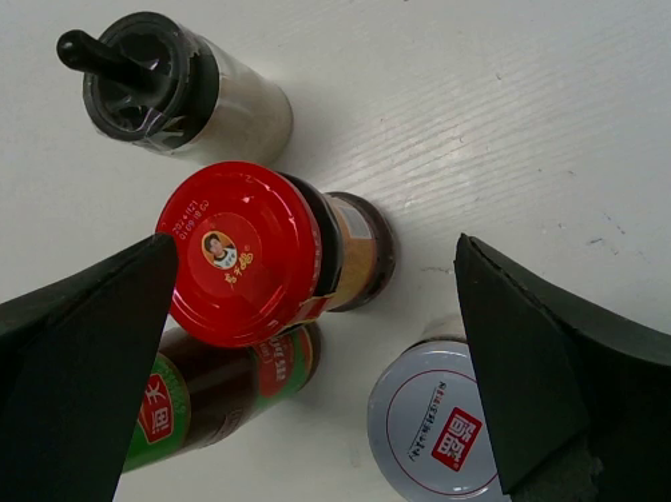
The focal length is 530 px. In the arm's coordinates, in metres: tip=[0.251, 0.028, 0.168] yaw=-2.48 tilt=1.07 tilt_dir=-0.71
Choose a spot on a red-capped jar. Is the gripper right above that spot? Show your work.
Red-capped jar: at (276, 251)
Spot straight below the gripper: (422, 258)
Offset right in the picture ≈ -0.023 m
Offset up in the picture ≈ 0.000 m
Picture right, in the arm's axes = (cos(yaw), sin(yaw)) = (cos(-2.48), sin(-2.48)) = (-0.789, -0.614)
Picture up, in the arm's axes = (-sin(yaw), cos(yaw)) = (0.614, -0.789)
Move = offset right × picture right + offset up × picture up = -0.023 × (-0.789, -0.614) + 0.000 × (0.614, -0.789) = (0.018, 0.014) m
New position = tip + move = (0.251, 0.028) + (0.018, 0.014) = (0.269, 0.042) m
Distance to move = √(0.018² + 0.014²) = 0.023 m
Lined up (within 0.02 m)? 0.023 ≥ 0.02, so no
